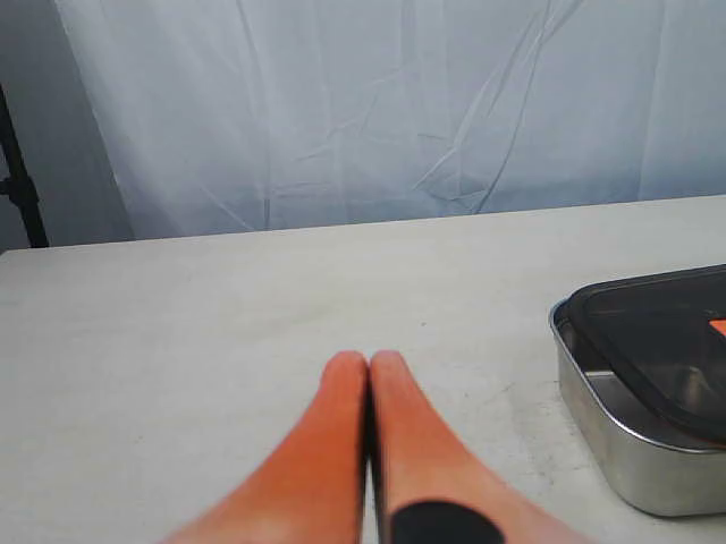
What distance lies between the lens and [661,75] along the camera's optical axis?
2.320 feet

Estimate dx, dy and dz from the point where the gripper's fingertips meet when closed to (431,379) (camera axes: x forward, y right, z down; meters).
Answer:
(0.318, 0.053, 0.072)

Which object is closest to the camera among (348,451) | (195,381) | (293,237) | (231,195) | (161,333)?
(348,451)

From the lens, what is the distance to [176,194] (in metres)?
0.780

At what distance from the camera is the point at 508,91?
71.4 centimetres

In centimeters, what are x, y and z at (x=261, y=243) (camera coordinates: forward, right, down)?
(69.0, -12.4, -0.5)

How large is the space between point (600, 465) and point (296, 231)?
18.09 inches

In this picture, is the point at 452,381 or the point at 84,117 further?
the point at 84,117

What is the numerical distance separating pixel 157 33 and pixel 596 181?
601mm

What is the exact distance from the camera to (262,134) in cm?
73.8

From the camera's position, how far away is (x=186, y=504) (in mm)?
350

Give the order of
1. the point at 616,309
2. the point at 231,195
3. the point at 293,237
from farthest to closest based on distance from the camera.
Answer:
1. the point at 231,195
2. the point at 293,237
3. the point at 616,309

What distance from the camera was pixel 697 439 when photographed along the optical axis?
28.8cm

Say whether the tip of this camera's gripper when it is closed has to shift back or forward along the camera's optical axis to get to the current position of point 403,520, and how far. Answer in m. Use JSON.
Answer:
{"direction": "back", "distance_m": 0.057}

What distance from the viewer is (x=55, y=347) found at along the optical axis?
516 millimetres

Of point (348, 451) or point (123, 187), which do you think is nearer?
point (348, 451)

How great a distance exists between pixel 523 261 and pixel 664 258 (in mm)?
140

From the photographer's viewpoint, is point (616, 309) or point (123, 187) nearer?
point (616, 309)

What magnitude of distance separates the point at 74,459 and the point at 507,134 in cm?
60.3

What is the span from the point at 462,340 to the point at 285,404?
0.523 feet

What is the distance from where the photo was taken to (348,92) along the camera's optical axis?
2.334 ft

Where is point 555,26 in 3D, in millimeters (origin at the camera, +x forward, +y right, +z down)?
(676, 232, -264)

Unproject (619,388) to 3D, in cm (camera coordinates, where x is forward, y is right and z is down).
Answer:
(33.3, 15.2, 8.3)

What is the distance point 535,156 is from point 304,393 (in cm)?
48.8

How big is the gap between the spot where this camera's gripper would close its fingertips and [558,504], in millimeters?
268

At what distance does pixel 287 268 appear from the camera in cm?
62.4

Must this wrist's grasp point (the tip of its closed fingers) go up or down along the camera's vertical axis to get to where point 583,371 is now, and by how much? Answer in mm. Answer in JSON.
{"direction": "down", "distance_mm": 45}
